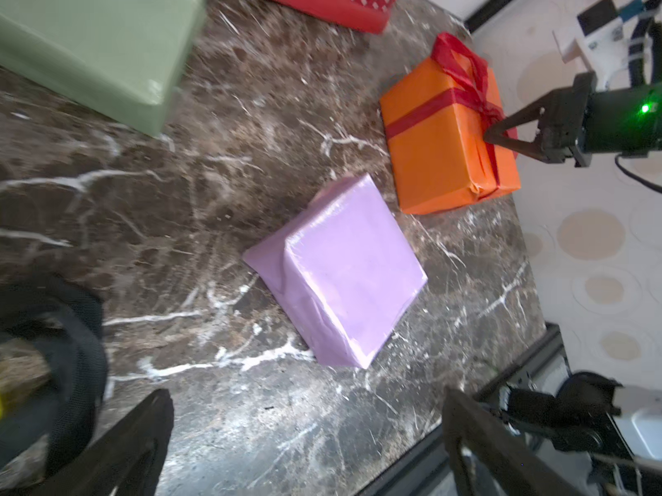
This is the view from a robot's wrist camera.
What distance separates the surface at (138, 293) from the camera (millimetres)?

216

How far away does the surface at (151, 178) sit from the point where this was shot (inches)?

9

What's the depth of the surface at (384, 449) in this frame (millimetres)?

341

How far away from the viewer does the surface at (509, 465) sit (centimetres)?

7

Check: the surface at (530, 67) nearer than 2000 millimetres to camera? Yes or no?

yes

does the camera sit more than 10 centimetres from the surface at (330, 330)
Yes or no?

yes

